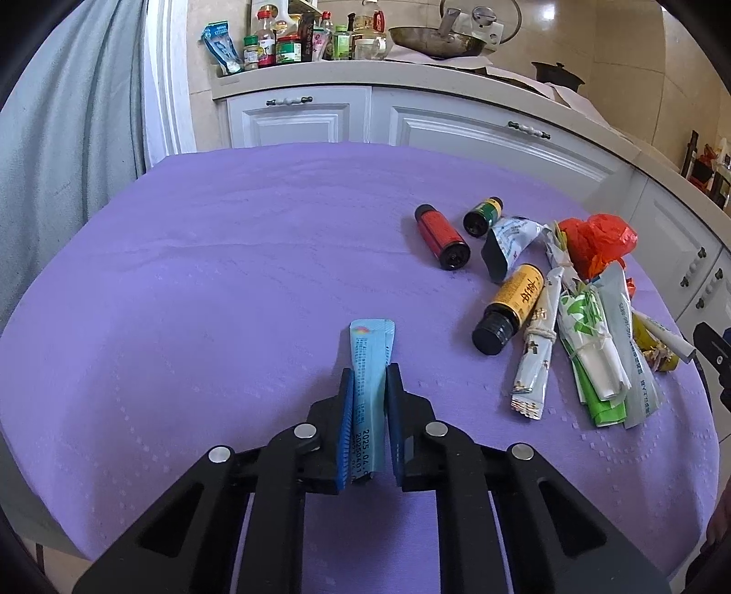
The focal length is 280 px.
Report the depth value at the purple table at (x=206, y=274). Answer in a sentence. The camera's distance to the purple table at (x=206, y=274) comes out to 17.5cm.
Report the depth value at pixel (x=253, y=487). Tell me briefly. The camera's distance to pixel (x=253, y=487) comes out to 6.2cm.
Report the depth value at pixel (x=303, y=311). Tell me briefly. The camera's distance to pixel (x=303, y=311) comes out to 15.7cm.
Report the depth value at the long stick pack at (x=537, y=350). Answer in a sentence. The camera's distance to the long stick pack at (x=537, y=350) comes out to 13.3cm.
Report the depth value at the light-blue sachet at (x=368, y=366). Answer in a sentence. The camera's distance to the light-blue sachet at (x=368, y=366) comes out to 12.3cm.
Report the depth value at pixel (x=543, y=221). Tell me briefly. The camera's distance to pixel (x=543, y=221) comes out to 26.9cm.
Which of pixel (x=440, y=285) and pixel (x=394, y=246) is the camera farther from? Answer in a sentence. Of pixel (x=440, y=285) and pixel (x=394, y=246), the one with the larger depth is pixel (x=394, y=246).
